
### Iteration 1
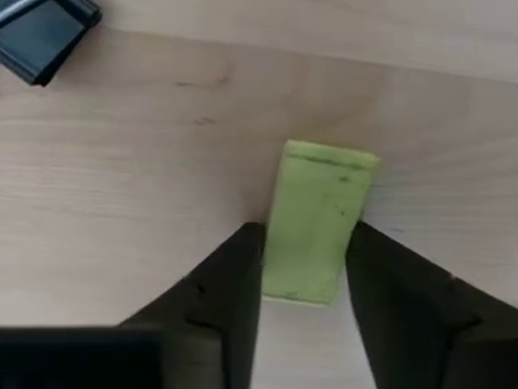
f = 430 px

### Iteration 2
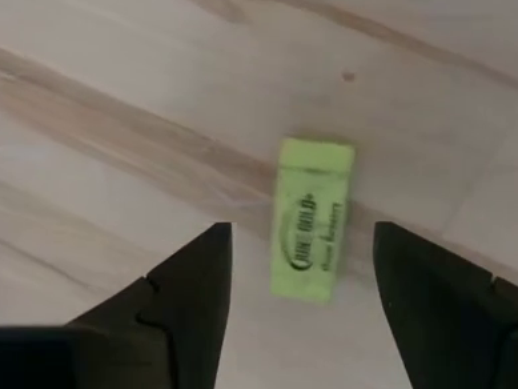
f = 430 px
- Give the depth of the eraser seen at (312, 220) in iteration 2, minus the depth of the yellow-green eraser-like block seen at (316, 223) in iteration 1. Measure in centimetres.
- 3.0 centimeters

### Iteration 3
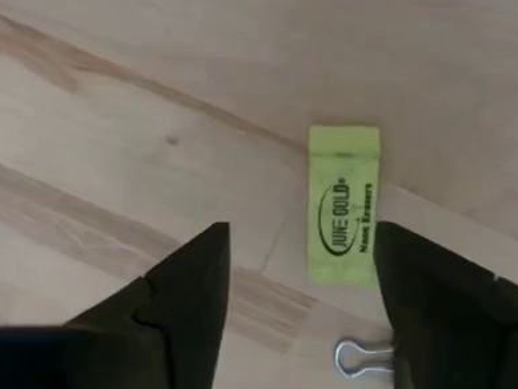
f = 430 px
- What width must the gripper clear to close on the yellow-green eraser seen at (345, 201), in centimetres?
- 2.0 centimeters
